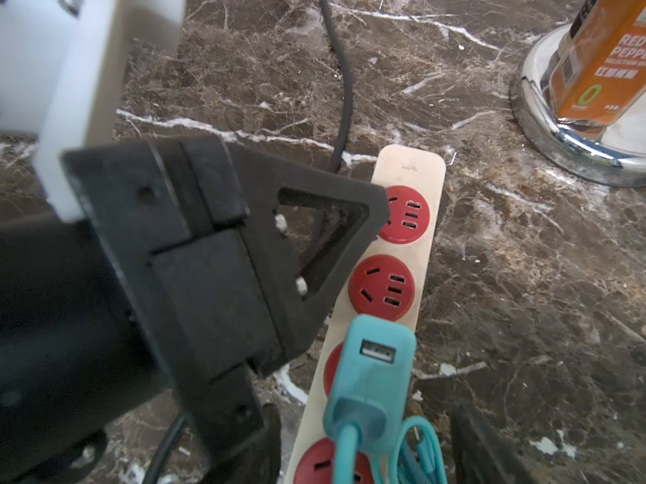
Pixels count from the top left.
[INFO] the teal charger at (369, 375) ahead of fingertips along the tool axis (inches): 0.3
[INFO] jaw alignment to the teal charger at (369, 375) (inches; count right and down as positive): (+0.0, -0.4)
